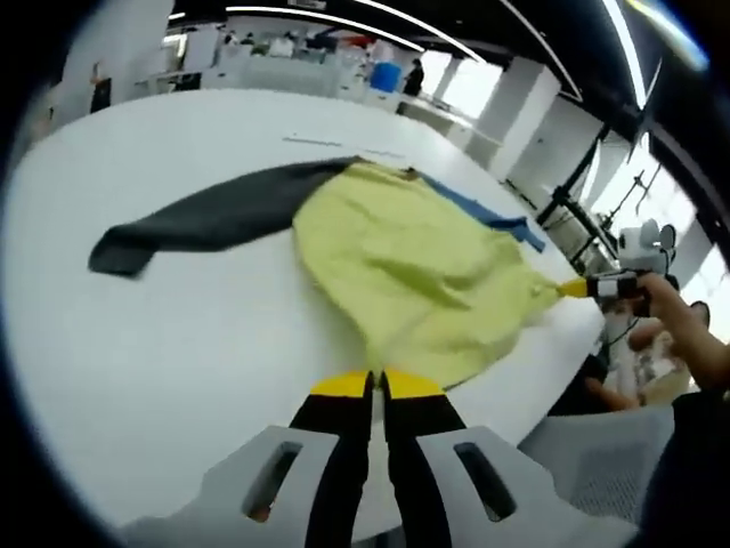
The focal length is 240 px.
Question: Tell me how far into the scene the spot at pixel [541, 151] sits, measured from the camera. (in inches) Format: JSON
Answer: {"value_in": 140.7}

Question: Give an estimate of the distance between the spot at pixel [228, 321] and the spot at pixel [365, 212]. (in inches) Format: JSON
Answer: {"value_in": 8.1}

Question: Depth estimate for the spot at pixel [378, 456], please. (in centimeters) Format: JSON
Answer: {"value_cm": 13.1}

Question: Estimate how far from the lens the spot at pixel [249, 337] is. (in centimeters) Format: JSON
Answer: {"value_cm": 15.8}

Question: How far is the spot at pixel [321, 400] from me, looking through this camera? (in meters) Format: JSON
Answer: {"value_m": 0.082}

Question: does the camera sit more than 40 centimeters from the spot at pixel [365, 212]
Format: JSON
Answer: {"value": false}

